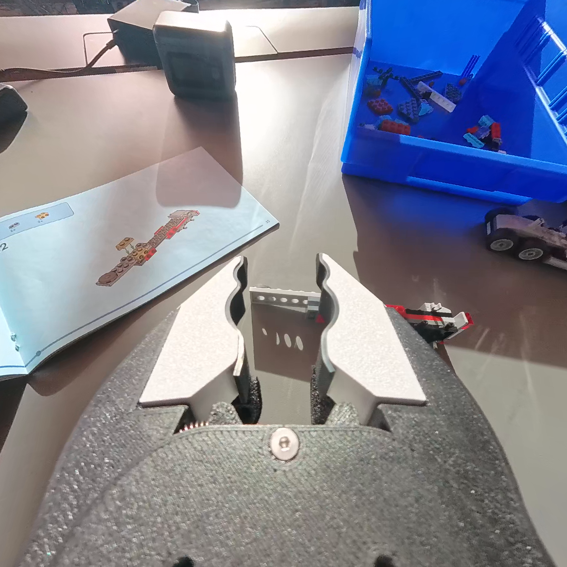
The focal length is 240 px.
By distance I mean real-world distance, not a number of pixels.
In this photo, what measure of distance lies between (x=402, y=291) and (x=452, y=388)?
136 millimetres

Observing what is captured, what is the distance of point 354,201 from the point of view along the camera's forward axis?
0.758 ft

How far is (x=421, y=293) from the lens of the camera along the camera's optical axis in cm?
19.1

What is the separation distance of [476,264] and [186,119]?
0.33m

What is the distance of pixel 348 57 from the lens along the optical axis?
14.45 inches

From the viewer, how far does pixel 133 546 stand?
0.04 m

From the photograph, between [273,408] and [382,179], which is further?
[382,179]

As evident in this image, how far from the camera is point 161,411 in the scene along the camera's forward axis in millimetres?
60

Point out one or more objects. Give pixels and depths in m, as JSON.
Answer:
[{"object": "blue bin", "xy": [429, 159], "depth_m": 0.200}, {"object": "wheeled lego chassis", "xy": [521, 242], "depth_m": 0.205}, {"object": "long grey lego beam assembly", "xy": [282, 299], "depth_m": 0.169}, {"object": "open instruction booklet", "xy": [122, 254], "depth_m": 0.183}]

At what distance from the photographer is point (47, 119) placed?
0.809ft

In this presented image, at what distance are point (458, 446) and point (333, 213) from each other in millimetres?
197

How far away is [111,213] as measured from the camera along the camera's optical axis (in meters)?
0.20

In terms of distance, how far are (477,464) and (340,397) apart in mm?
32

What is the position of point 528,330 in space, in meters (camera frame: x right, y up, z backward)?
(0.188, -0.036, -0.183)

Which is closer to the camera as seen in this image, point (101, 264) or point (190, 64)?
point (101, 264)

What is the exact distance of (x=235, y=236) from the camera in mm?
200

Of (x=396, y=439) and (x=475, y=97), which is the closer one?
(x=396, y=439)

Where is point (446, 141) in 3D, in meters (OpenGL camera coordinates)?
(0.193, 0.169, -0.282)
